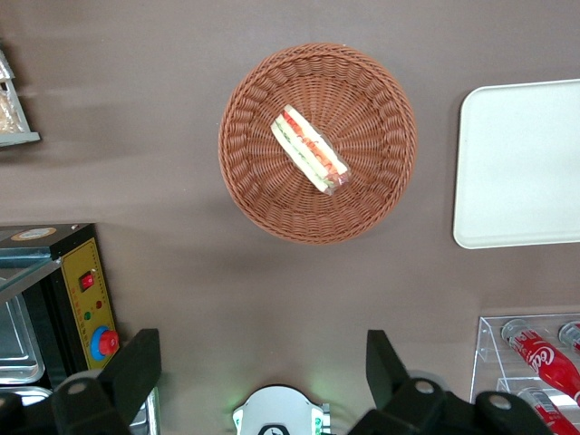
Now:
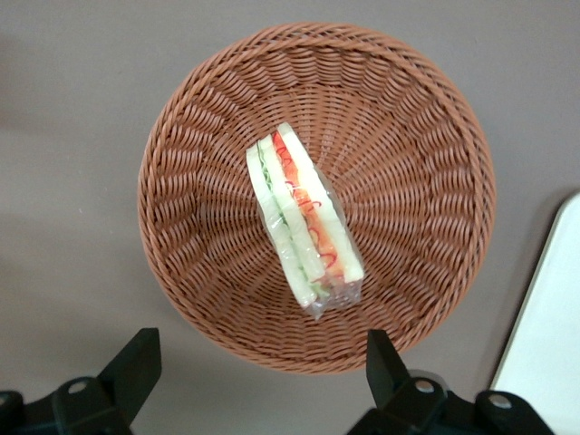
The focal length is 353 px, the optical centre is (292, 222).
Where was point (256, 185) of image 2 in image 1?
[281, 142]
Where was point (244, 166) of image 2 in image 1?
[271, 135]
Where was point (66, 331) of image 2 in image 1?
[194, 263]
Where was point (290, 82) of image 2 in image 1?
[283, 80]
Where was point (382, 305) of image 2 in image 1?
[372, 193]
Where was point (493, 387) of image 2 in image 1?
[454, 226]
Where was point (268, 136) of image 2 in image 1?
[280, 115]
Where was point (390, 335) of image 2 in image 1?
[378, 207]
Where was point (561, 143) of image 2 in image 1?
[451, 67]
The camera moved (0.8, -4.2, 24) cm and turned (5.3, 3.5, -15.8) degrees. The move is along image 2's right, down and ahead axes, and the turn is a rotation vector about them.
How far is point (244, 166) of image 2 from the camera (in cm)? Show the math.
Same point in image 1: (271, 135)
Lens distortion: small
Corrected for the turn = (271, 135) rotated by (-5.3, -3.5, 15.8) degrees = (270, 163)
Disparity in x = 270 - 244 = 26 px
Pixels from centre = 270 - 292 = -22 px
Depth = (focal length × move right - pixels from centre × move ahead) / disparity = (353 × 0.8 - (-22) × 24) / 26 = (282.4 - (-528)) / 26 = 810.4 / 26 = 31.2 cm
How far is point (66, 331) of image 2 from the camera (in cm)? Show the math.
Same point in image 1: (194, 263)
Lens distortion: small
Corrected for the turn = (194, 263) rotated by (-5.3, -3.5, 15.8) degrees = (157, 265)
Disparity in x = 157 - 66 = 91 px
Pixels from centre = 157 - 292 = -135 px
Depth = (focal length × move right - pixels from centre × move ahead) / disparity = (353 × 0.8 - (-135) × 24) / 91 = (282.4 - (-3240)) / 91 = 3522.4 / 91 = 38.7 cm
